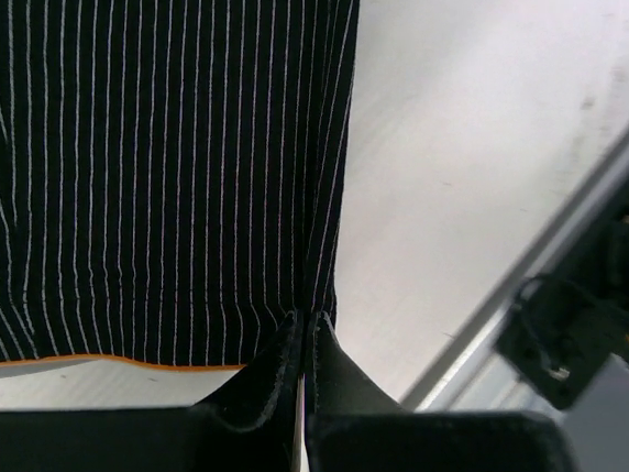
Need depth of the surface at (x=627, y=39) from the camera. Reply in plain English.
Looks like 8.9 inches.
what depth is the surface at (x=592, y=384) at
Reply in plain English.
I'd estimate 9.8 inches.
Between the surface at (x=525, y=136) and the surface at (x=265, y=61), which is at greater depth? Reply in plain English.
Looks like the surface at (x=525, y=136).
what depth is the surface at (x=174, y=56) at
Reply in plain English.
I'd say 6.4 inches.
How far off is the surface at (x=251, y=195) from whoever took this picture? Reply in plain English.
About 6.8 inches from the camera.
